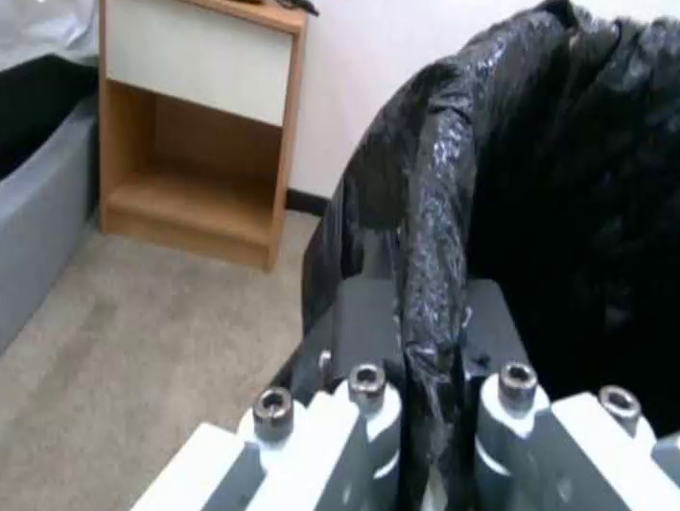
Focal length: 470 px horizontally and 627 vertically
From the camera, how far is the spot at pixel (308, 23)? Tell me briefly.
About 49.0 inches.
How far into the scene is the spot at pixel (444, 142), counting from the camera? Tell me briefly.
It's roughly 4.2 inches from the lens.
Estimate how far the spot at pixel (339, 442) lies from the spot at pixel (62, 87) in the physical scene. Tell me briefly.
Just about 44.1 inches.
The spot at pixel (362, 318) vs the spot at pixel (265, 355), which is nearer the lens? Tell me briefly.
The spot at pixel (362, 318), it seems.
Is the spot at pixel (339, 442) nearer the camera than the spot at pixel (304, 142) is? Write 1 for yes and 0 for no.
1
